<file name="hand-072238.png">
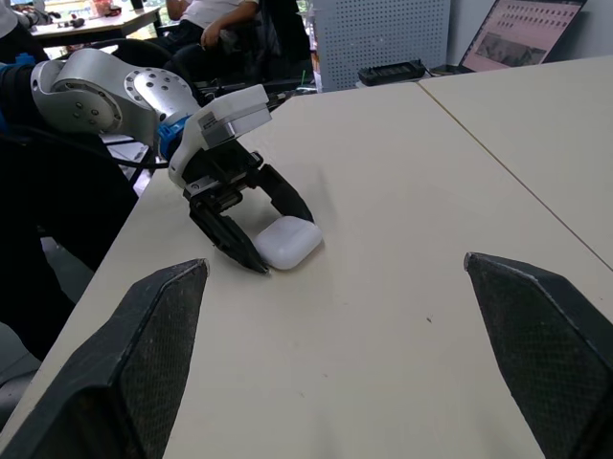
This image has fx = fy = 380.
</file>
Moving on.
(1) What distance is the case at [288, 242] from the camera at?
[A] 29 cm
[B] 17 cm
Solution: [A] 29 cm
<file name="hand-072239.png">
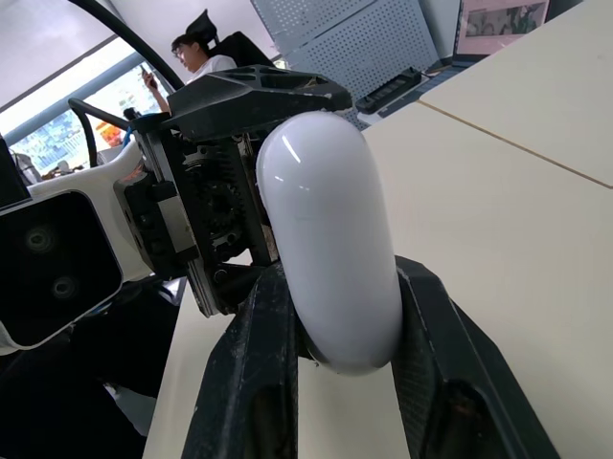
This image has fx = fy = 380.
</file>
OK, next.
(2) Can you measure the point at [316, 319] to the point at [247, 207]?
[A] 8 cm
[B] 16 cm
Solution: [A] 8 cm
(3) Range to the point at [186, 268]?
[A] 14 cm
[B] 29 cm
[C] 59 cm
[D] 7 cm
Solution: [A] 14 cm
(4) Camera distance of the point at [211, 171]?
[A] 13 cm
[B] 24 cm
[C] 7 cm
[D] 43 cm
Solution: [A] 13 cm
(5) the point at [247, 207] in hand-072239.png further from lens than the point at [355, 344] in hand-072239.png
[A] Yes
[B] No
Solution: [A] Yes
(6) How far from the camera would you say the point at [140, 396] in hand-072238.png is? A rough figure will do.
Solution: 6 cm
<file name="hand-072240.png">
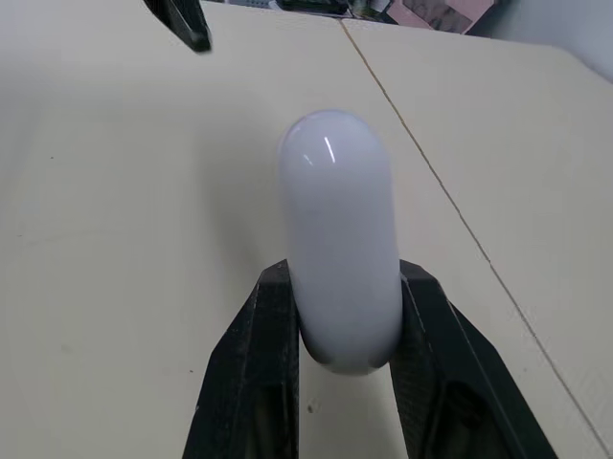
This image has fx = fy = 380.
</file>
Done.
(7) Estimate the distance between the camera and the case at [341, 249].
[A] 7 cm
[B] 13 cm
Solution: [A] 7 cm
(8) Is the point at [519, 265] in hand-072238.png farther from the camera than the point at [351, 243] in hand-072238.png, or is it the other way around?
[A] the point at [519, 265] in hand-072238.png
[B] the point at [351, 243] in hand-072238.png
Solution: [B] the point at [351, 243] in hand-072238.png
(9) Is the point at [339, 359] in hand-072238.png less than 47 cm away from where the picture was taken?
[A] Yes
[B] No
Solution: [A] Yes
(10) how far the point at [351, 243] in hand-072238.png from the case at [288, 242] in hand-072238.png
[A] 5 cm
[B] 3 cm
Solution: [A] 5 cm
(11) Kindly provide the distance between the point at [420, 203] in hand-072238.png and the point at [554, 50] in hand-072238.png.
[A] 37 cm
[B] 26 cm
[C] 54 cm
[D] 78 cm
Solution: [D] 78 cm
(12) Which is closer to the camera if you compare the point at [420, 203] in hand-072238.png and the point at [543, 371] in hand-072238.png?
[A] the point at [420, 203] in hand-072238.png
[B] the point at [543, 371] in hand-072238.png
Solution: [B] the point at [543, 371] in hand-072238.png
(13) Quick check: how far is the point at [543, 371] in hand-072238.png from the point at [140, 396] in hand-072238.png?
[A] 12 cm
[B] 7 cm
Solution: [B] 7 cm
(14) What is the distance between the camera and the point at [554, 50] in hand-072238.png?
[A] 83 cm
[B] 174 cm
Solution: [A] 83 cm
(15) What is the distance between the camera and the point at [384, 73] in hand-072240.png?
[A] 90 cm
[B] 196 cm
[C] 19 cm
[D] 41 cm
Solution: [D] 41 cm
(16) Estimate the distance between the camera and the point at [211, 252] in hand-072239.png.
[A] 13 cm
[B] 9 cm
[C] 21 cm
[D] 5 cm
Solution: [A] 13 cm
